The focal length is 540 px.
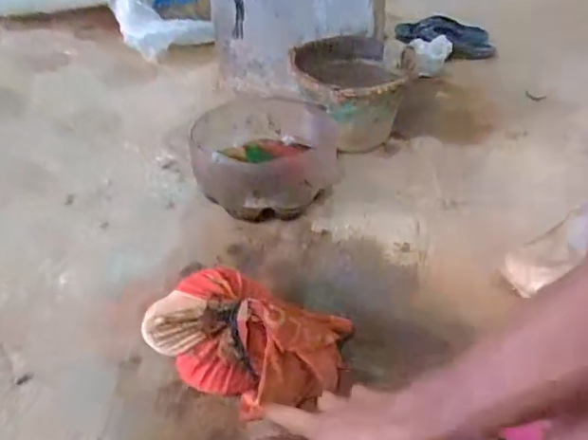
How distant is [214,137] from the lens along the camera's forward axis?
1.024 m

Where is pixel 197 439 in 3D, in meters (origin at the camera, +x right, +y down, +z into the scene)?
(-0.107, 0.243, 0.599)

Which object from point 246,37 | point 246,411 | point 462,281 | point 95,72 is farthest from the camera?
point 95,72

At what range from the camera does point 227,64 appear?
1.277 metres

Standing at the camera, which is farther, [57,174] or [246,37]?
[246,37]

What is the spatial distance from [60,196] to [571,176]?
89.5 centimetres

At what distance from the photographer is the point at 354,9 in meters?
1.202

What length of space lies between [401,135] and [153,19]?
787mm

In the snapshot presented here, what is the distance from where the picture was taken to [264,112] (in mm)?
994

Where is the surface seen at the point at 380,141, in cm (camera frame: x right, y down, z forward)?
(16.7, -15.0, 103.7)

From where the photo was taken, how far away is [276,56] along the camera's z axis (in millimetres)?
1340

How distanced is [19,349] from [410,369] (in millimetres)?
507

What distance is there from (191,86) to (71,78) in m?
0.317

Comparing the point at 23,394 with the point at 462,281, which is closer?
the point at 23,394

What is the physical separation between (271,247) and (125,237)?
24.6 cm

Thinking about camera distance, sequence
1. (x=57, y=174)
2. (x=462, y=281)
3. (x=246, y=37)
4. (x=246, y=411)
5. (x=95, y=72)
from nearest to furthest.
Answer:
(x=246, y=411), (x=462, y=281), (x=57, y=174), (x=246, y=37), (x=95, y=72)

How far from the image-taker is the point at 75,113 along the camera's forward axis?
129.1cm

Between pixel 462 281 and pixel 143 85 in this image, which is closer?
pixel 462 281

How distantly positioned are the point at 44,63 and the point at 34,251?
76.9cm

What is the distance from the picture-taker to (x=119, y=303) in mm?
764

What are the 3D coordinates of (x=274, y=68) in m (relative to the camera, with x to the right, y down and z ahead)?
(-0.048, -0.376, 1.344)

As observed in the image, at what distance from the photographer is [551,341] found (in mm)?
347

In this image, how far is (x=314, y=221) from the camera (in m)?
0.884
